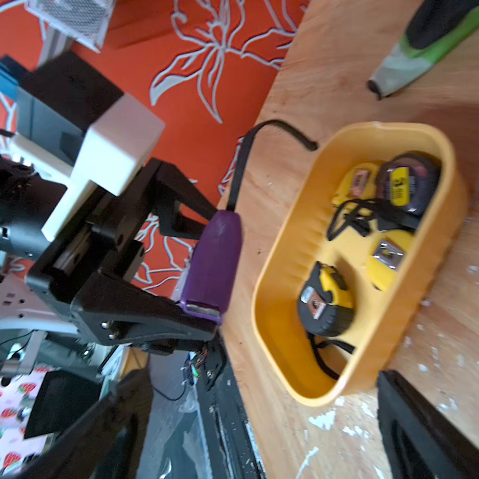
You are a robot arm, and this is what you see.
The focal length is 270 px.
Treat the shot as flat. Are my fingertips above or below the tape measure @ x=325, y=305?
In the shot, the fingertips are below the tape measure @ x=325, y=305.
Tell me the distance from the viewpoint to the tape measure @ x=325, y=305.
The camera is 28.2 centimeters from the tape measure @ x=325, y=305.
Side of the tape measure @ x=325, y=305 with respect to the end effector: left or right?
From what I can see, right.
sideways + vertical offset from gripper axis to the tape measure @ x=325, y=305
To center the tape measure @ x=325, y=305 on the tool axis, the gripper moves 5.8 centimeters to the right and 10.1 centimeters down.
